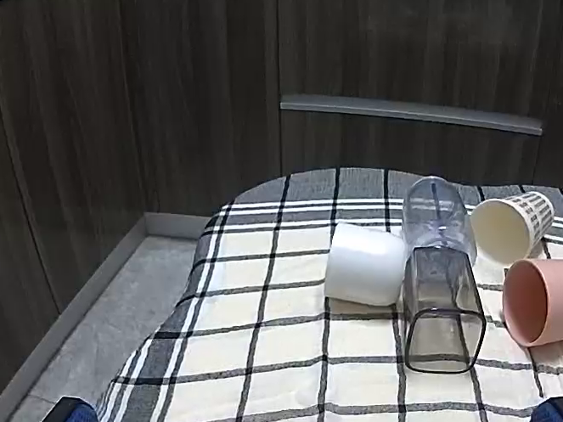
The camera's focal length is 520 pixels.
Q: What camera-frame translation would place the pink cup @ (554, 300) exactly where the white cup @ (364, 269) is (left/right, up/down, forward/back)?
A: left 14.8 centimeters; up 2.4 centimeters; forward 5.2 centimeters
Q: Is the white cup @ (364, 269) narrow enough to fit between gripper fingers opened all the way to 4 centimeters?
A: no
